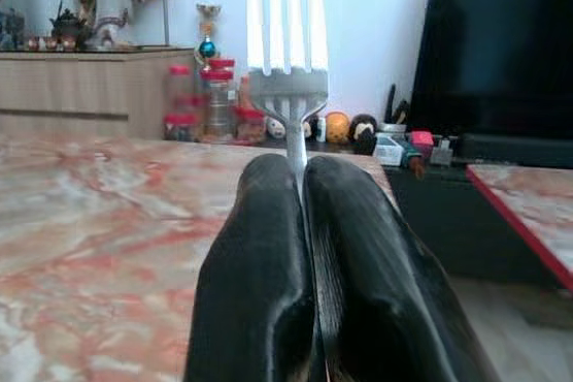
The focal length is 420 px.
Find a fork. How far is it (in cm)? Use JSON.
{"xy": [290, 97], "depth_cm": 11.4}
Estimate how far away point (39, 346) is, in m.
0.295
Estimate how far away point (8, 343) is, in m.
0.297
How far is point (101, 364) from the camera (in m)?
0.279
